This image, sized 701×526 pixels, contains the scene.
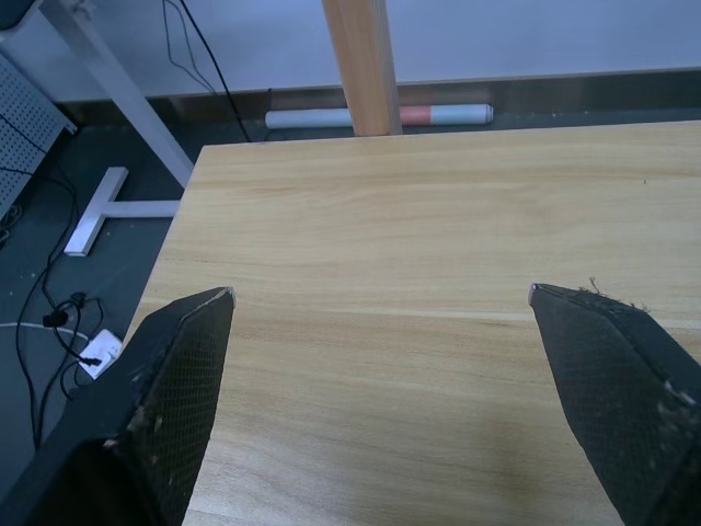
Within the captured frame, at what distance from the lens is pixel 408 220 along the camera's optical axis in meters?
0.196

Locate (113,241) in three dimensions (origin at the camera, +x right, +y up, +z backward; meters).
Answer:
(-0.613, 0.047, -1.100)

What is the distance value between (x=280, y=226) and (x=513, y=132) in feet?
0.410

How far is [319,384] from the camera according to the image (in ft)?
0.533

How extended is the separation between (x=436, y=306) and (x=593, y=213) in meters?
0.079

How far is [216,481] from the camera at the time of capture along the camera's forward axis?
151mm

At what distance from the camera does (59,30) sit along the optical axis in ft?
2.145

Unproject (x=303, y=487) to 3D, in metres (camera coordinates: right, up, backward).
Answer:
(-0.016, -0.077, -0.145)

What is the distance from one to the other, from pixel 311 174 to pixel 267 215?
0.032m

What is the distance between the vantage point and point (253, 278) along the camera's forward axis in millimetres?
197

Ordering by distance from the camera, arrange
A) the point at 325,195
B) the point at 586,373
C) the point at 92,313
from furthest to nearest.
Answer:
the point at 92,313
the point at 325,195
the point at 586,373

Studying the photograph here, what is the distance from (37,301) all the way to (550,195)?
121.6 cm

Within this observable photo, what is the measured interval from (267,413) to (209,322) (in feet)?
0.276

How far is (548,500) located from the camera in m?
0.128

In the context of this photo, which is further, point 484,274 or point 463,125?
point 463,125

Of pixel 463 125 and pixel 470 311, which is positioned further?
pixel 463 125

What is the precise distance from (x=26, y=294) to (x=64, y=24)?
709 mm

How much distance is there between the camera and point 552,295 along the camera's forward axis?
0.095m

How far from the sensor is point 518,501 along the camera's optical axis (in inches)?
5.11

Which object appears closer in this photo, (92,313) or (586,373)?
(586,373)

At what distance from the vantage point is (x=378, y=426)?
0.493 feet

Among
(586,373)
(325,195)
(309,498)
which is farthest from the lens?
(325,195)

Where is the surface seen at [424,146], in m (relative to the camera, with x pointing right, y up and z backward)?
(0.038, 0.058, -0.219)
